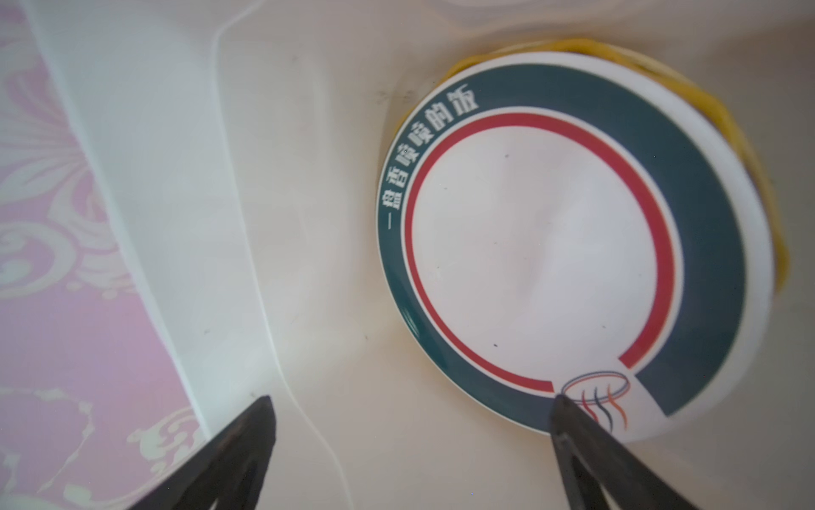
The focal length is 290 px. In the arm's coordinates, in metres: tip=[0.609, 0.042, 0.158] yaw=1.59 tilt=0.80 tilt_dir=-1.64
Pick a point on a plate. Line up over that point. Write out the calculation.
Plate: at (573, 232)
Spot straight below the gripper: (529, 297)
Offset right in the image ≈ 0.014 m
Offset up in the image ≈ 0.039 m
Image right, in the arm's axes = (cos(yaw), sin(yaw)) = (cos(1.59), sin(1.59)) = (-0.019, 1.000)
Image up, in the arm's axes = (-sin(yaw), cos(yaw)) = (-1.000, -0.019)
Move = offset right · image right + offset up · image up = 0.014 · (-0.019, 1.000) + 0.039 · (-1.000, -0.019) = (-0.039, 0.013) m
New position = tip + move = (0.609, 0.042) + (-0.039, 0.013) = (0.570, 0.055) m
Length of the move = √((-0.039)² + 0.013²) = 0.041 m
Already lined up (within 0.02 m)? 0.041 ≥ 0.02, so no
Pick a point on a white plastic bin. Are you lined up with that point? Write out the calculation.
White plastic bin: at (236, 107)
Spot straight below the gripper: (529, 297)
Offset right in the image ≈ -0.111 m
Offset up in the image ≈ 0.087 m
Image right, in the arm's axes = (cos(yaw), sin(yaw)) = (cos(1.59), sin(1.59)) = (-0.019, 1.000)
Image up, in the arm's axes = (-sin(yaw), cos(yaw)) = (-1.000, -0.019)
Move = offset right · image right + offset up · image up = -0.111 · (-0.019, 1.000) + 0.087 · (-1.000, -0.019) = (-0.085, -0.113) m
New position = tip + move = (0.609, 0.042) + (-0.085, -0.113) = (0.524, -0.071) m
Length of the move = √((-0.085)² + (-0.113)²) = 0.141 m
Lined up (within 0.02 m)? 0.141 ≥ 0.02, so no
